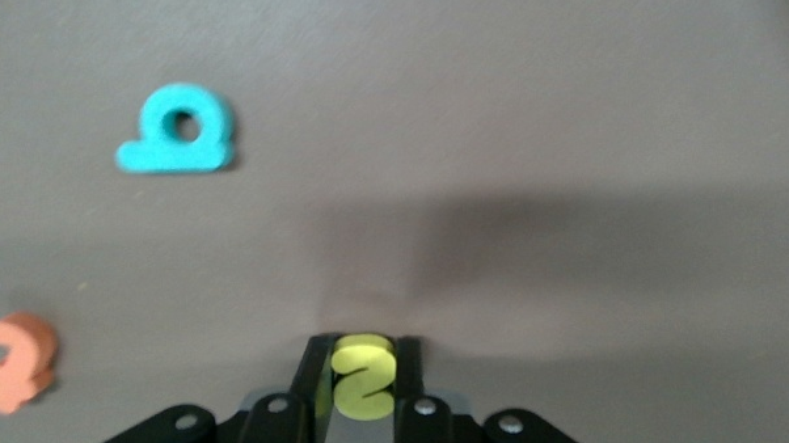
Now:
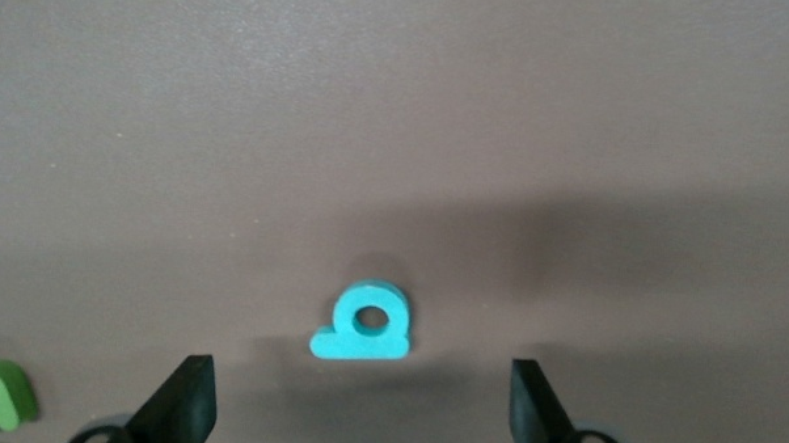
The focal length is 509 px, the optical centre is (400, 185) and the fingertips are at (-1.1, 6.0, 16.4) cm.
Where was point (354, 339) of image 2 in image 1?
[164, 147]
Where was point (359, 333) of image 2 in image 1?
[169, 140]
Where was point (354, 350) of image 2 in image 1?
[163, 160]
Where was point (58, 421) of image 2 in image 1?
out of view
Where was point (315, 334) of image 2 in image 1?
[122, 144]
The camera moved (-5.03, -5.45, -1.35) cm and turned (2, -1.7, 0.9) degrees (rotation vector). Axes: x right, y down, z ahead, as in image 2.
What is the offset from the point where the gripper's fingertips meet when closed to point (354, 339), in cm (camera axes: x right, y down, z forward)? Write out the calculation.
In image 1: (164, 147)
Lens distortion: small
With the camera's turn undone = (164, 147) rotated by (-2, 1.7, -0.9) degrees = (182, 169)
Parallax in x = 182 - 354 = -172 px
Pixels from centre = 182 - 400 = -218 px
Depth = (focal length * move right - pixels from centre * move ahead) / parallax = (509 * (-5.03) - (-218) * (-1.35)) / (-172) = (-2560.27 - 294.3) / (-172) = -2854.57 / (-172) = 16.6 cm
Right of the camera = (x - centre x) * depth / focal length = (354 - 400) * 16.6 / 509 = -1.5 cm
Down from the camera = (y - centre y) * depth / focal length = (339 - 185) * 16.6 / 509 = 5.0 cm
From the fingertips = (right, down, depth) - fingertips = (-1.5, 5.0, 16.6) - (-1.1, 6.0, 16.4) = (-0.4, -1.0, 0.2) cm
Between the fingers? yes
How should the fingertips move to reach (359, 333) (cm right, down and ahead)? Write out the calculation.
In image 1: (169, 140)
Lens distortion: small
With the camera's turn undone = (169, 140) rotated by (-2, 1.7, -0.9) degrees = (187, 162)
Parallax in x = 187 - 359 = -172 px
Pixels from centre = 187 - 400 = -213 px
Depth = (focal length * move right - pixels from centre * move ahead) / parallax = (509 * (-5.03) - (-213) * (-1.35)) / (-172) = (-2560.27 - 287.55) / (-172) = -2847.82 / (-172) = 16.6 cm
Right of the camera = (x - centre x) * depth / focal length = (359 - 400) * 16.6 / 509 = -1.3 cm
Down from the camera = (y - centre y) * depth / focal length = (333 - 185) * 16.6 / 509 = 4.8 cm
From the fingertips = (right, down, depth) - fingertips = (-1.3, 4.8, 16.6) - (-1.1, 6.0, 16.4) = (-0.2, -1.2, 0.2) cm
Between the fingers? maybe
